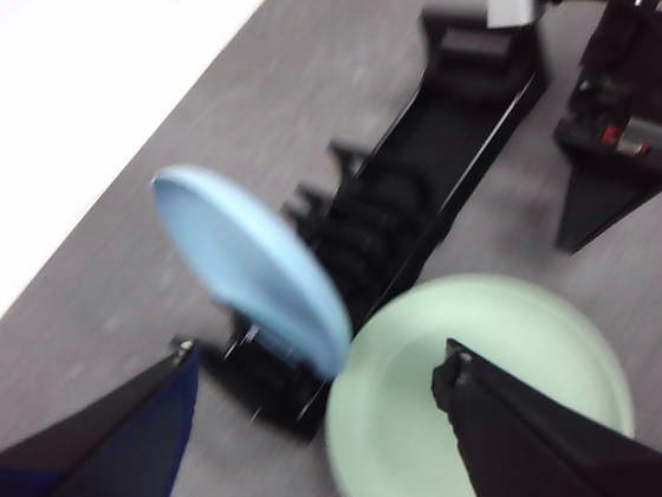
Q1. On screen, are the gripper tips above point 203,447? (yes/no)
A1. Yes.

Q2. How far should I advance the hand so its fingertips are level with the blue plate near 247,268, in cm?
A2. 31.6 centimeters.

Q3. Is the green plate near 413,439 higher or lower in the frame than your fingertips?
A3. Lower.

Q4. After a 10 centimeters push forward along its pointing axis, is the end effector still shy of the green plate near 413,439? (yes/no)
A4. Yes.

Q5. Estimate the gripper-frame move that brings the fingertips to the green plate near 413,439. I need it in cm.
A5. Right: 6.9 centimeters, down: 20.3 centimeters, forward: 21.4 centimeters.

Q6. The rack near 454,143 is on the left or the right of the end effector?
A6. Right.

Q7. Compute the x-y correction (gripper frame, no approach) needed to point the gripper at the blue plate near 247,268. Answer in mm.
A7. Left: 64 millimeters, down: 106 millimeters.

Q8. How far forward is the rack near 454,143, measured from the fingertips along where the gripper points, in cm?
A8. 40.3 centimeters.

